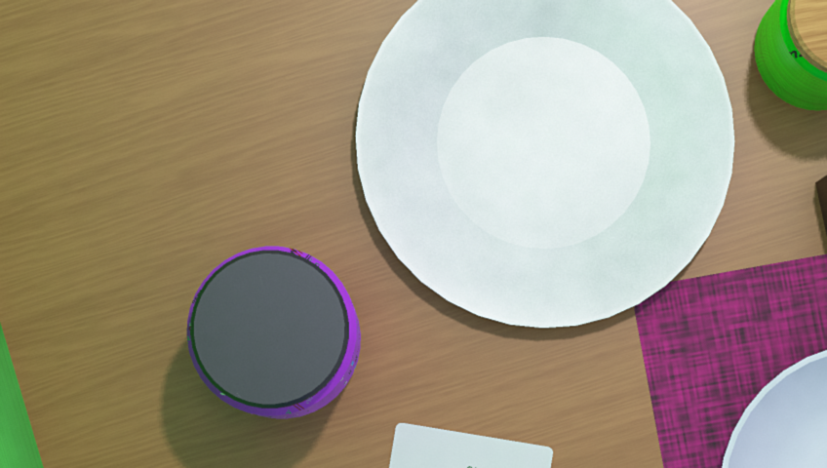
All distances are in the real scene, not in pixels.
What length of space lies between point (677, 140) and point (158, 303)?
29.6 centimetres

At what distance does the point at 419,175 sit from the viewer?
1332 millimetres

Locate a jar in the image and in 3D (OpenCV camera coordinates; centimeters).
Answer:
(273, 332), at (-6.9, 4.9, 121.5)

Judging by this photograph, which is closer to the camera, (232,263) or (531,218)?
(232,263)

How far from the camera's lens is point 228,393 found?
1.213m

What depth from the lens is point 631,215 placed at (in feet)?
4.374

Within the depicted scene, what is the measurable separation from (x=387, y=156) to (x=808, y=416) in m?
0.267

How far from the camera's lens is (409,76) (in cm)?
133.3

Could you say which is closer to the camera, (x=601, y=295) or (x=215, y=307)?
(x=215, y=307)

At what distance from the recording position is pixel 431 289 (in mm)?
1335

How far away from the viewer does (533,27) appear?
134.2 cm

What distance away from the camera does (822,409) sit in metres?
1.321

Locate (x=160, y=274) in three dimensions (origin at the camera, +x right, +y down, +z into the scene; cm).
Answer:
(-13.8, 2.2, 133.6)

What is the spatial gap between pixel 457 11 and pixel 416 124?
6.5cm

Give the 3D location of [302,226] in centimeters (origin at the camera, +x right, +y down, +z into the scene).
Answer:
(-6.0, -0.4, 133.9)

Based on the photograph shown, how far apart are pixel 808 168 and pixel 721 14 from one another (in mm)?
97

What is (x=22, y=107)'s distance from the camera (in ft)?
4.412

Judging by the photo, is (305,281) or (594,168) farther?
(594,168)
